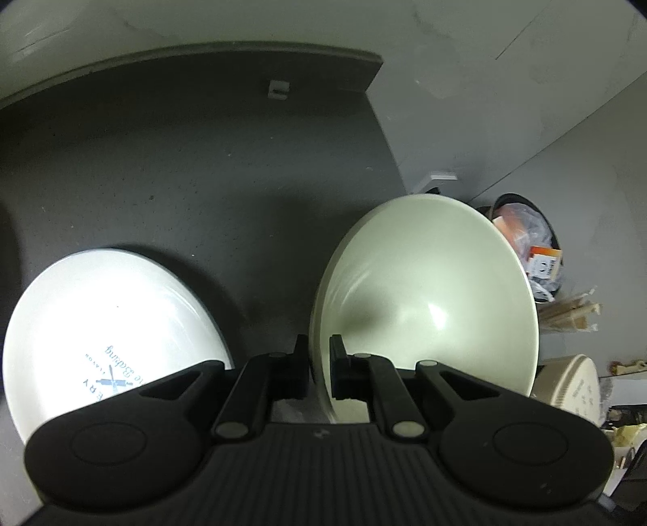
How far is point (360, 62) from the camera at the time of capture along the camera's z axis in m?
0.25

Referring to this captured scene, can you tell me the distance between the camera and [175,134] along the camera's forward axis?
21.5cm

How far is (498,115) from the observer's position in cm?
38.6

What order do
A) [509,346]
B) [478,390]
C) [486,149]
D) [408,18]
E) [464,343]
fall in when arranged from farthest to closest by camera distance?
[486,149]
[408,18]
[464,343]
[509,346]
[478,390]

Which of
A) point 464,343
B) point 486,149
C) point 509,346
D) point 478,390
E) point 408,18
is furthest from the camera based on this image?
point 486,149

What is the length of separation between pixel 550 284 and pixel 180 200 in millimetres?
608

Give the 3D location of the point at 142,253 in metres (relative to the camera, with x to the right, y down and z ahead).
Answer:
(-0.124, -0.012, 0.185)

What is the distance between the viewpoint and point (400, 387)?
0.259 ft

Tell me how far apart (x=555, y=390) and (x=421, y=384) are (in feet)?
1.21

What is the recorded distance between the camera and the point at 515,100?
0.35 metres

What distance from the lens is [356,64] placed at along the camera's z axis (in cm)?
24.9

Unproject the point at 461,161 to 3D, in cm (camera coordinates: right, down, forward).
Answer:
(28.6, -22.1, 53.6)

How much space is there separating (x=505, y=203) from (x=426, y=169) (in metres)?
0.17

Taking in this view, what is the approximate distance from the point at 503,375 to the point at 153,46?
365 millimetres

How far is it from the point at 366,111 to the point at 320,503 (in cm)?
32.2

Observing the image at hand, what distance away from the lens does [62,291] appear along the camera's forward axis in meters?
0.14

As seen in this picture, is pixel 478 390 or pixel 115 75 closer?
pixel 478 390

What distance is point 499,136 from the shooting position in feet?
1.49

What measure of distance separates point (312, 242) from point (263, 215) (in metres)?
0.04

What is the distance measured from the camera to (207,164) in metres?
0.22

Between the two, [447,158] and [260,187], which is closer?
[260,187]

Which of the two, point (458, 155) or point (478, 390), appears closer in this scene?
point (478, 390)

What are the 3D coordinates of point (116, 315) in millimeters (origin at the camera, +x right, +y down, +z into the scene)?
(-130, 29, 159)
